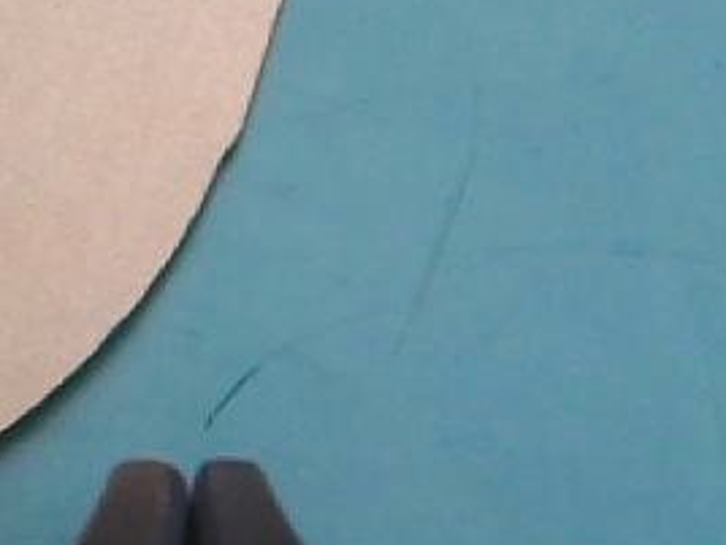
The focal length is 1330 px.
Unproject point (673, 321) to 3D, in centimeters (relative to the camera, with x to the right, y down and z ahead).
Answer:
(4.6, 0.7, 21.3)

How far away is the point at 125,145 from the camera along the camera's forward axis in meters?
0.199

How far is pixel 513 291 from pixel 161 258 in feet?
0.177

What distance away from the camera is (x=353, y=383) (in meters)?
0.201

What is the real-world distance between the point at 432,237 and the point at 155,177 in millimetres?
44

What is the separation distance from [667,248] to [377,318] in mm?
47

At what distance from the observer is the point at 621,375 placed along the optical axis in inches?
8.22

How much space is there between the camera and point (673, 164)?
0.726ft

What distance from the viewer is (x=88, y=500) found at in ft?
0.613

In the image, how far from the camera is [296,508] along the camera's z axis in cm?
19.4

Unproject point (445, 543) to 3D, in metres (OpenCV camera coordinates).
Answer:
(0.011, 0.038, 0.196)

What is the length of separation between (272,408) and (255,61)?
5.5 cm

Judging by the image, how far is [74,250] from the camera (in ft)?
0.632

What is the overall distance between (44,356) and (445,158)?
71mm

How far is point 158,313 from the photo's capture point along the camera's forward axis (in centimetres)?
19.8

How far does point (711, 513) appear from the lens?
0.672ft

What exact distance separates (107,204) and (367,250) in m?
0.041

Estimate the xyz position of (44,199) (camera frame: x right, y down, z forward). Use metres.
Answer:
(-0.047, -0.011, 0.193)
